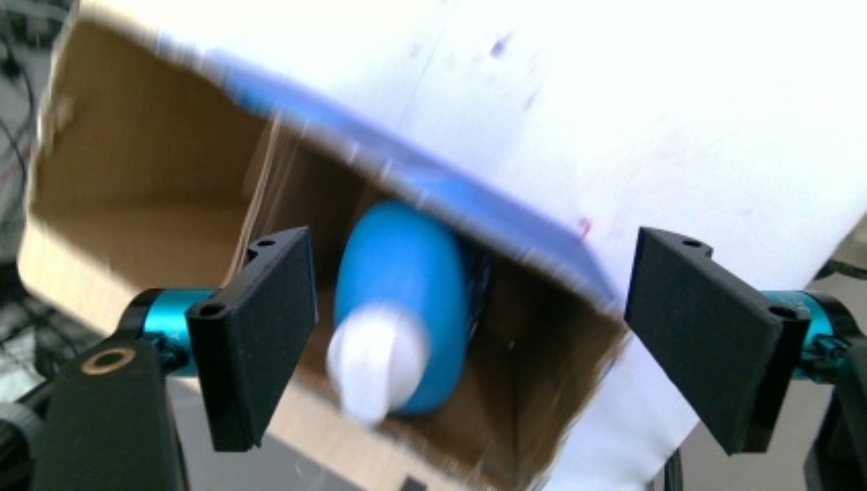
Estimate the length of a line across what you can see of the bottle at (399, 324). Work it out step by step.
Physical size ≈ 7.7 cm
Opposite edges: (372, 425), (428, 218)
Size in the image = √((428 - 372)² + (425 - 218)²) = 214 px
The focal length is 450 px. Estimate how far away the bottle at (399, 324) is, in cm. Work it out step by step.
Depth = focal length · physical size / size in the image = 450 · 7.7 / 214 = 16.2 cm
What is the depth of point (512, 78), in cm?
30.2
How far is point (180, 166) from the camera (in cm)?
27.8
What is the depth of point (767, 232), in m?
0.292
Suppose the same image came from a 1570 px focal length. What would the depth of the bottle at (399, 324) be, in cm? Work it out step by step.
Depth = focal length · physical size / size in the image = 1570 · 7.7 / 214 = 56.5 cm
